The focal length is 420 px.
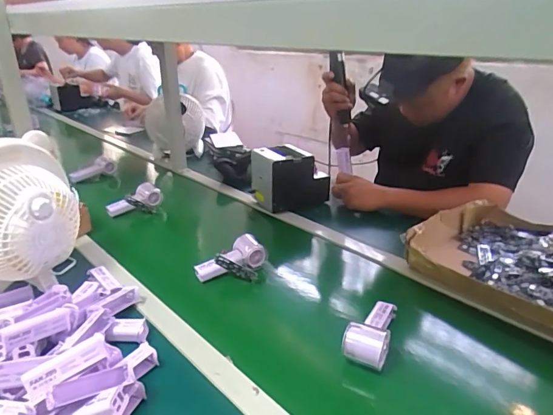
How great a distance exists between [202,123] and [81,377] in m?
1.19

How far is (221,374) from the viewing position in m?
0.61

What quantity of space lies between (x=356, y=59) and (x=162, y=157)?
1339mm

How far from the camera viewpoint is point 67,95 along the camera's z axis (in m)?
2.59

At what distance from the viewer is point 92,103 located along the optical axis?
256.7 cm

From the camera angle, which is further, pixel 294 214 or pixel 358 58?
pixel 358 58

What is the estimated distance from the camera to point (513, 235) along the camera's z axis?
0.95 meters

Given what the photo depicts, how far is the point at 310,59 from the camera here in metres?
2.57

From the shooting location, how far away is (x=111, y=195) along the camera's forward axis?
59.34 inches

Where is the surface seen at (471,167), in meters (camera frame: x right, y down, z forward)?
(0.510, -0.104, 1.106)

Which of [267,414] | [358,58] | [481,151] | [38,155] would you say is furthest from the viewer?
[358,58]

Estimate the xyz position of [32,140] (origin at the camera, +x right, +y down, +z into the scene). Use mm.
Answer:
(-446, -122, 773)

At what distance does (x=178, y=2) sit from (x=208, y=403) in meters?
0.50

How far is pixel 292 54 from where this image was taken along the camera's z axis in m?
2.69

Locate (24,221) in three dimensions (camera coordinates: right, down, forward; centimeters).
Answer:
(-42.3, 2.3, 71.0)

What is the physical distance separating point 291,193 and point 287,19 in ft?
2.35

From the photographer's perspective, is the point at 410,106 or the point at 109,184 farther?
the point at 109,184

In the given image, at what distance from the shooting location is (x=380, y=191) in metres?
1.10

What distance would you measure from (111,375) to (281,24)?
18.57 inches

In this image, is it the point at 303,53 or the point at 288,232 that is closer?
the point at 288,232

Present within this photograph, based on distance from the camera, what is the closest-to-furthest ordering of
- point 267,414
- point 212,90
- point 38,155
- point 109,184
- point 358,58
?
1. point 267,414
2. point 38,155
3. point 109,184
4. point 212,90
5. point 358,58

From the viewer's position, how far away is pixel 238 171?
1.33m

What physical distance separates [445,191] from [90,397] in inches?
34.04
